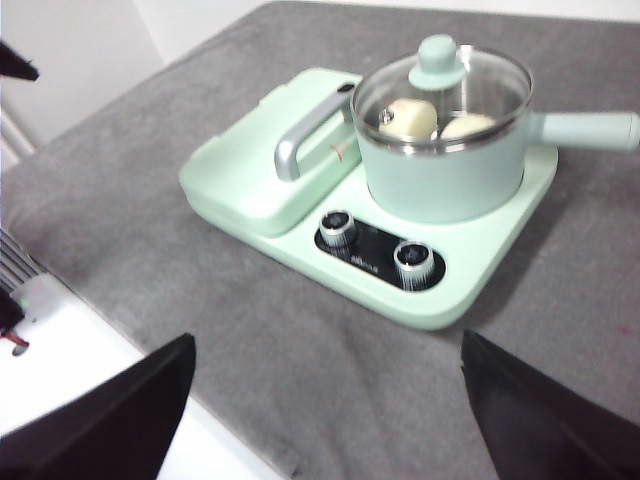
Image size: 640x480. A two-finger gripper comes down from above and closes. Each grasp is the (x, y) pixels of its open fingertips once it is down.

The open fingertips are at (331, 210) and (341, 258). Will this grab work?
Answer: Yes

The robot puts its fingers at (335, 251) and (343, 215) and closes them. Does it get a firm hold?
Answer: No

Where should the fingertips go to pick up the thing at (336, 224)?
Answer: [[326, 262], [332, 207]]

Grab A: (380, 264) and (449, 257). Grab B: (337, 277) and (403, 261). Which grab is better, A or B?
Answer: A

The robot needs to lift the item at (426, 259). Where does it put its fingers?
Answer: [[383, 270], [447, 263]]

